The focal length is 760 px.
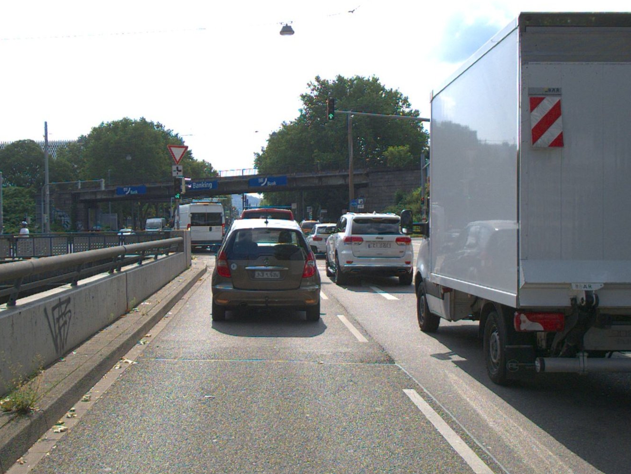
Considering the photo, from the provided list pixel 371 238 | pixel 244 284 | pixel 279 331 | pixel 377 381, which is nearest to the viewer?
pixel 377 381

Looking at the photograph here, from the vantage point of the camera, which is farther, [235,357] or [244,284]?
[244,284]

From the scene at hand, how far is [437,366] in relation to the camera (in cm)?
857

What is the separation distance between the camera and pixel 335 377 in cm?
786

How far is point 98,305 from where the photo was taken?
9.76 meters

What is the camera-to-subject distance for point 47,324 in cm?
731

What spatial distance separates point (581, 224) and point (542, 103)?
3.40ft

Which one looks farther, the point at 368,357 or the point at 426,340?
the point at 426,340

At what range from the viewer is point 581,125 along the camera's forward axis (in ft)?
21.8

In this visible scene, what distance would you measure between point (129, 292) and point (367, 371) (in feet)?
16.9

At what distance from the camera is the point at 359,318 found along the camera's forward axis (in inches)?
498

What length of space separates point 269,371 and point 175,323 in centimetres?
412

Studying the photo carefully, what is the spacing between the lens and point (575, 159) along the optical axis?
6641 mm

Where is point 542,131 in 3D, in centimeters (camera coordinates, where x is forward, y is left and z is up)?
(655, -191, 85)

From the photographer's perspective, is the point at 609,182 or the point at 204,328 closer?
the point at 609,182

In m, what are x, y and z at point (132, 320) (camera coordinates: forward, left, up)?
(11.01, 2.66, -1.16)

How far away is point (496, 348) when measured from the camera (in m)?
7.62

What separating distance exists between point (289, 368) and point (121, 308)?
403 cm

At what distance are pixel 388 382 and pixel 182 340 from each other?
339 centimetres

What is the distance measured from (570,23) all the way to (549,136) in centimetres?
94

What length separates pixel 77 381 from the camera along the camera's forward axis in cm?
674

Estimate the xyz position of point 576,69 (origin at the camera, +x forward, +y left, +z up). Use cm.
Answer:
(660, -221, 136)

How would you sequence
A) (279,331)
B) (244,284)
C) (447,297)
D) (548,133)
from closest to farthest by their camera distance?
(548,133), (447,297), (279,331), (244,284)
